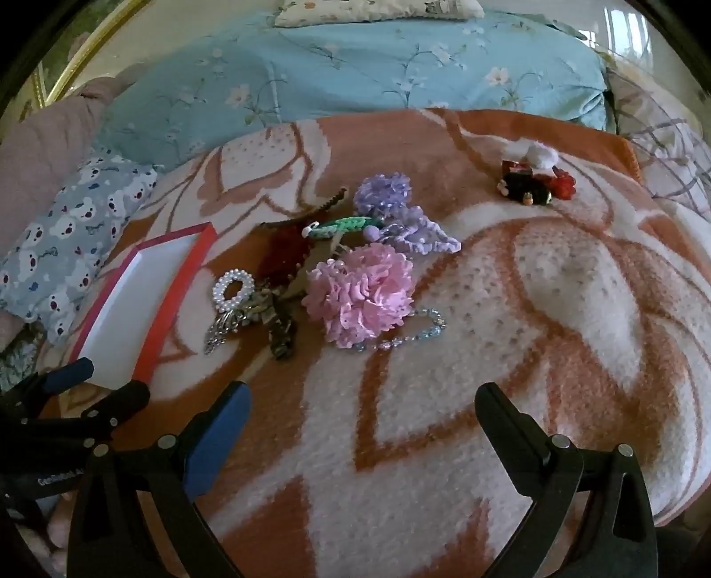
[INFO] depth of the spot at <482, 251>: 0.246 meters
[INFO] the red-and-black clip located at <536, 180> compared to the spot at <487, 475>, nearer: the spot at <487, 475>
[INFO] 3D dist the spot at <229, 283> to the red-and-black clip located at <536, 180>: 0.410 meters
[INFO] the spot at <229, 283> camera range: 0.312 meters
[INFO] the spot at <487, 475> ↔ the spot at <312, 183> distance: 0.460 meters
